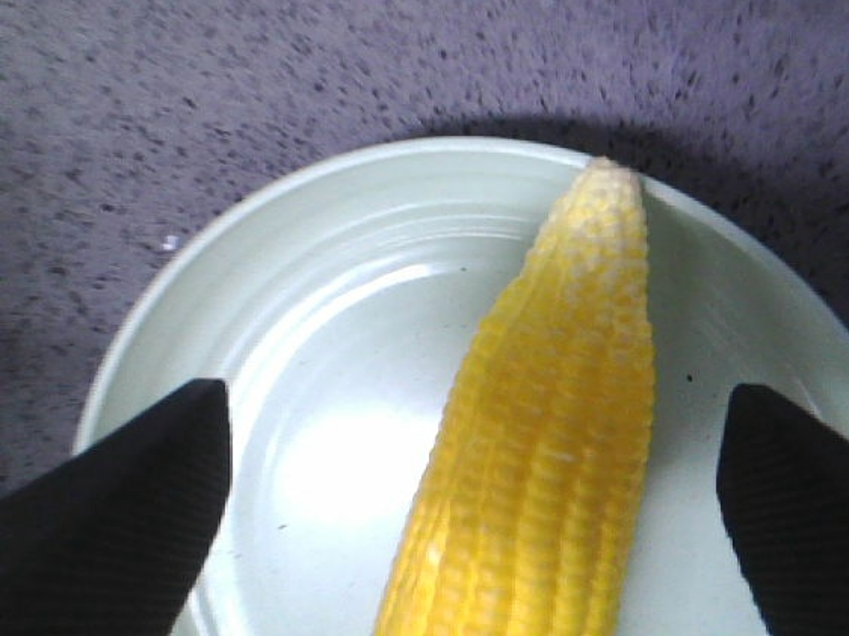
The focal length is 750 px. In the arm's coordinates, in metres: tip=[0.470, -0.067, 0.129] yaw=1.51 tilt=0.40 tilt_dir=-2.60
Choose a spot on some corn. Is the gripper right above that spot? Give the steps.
Corn: pixel (518, 534)
Going straight down, the gripper lands at: (513, 405)
Offset right in the image ≈ 0.001 m
Offset up in the image ≈ -0.022 m
Image right, in the arm's axes = (cos(yaw), sin(yaw)) = (cos(1.51), sin(1.51)) = (0.061, 0.998)
Image up, in the arm's axes = (-sin(yaw), cos(yaw)) = (-0.998, 0.061)
Move = offset right × image right + offset up × image up = 0.001 × (0.061, 0.998) + (-0.022) × (-0.998, 0.061) = (0.022, 0.000) m
New position = tip + move = (0.470, -0.067) + (0.022, 0.000) = (0.492, -0.067) m
Distance to move = √(0.022² + 0.000²) = 0.022 m
Lined up (within 0.02 m)? 0.022 ≥ 0.02, so no
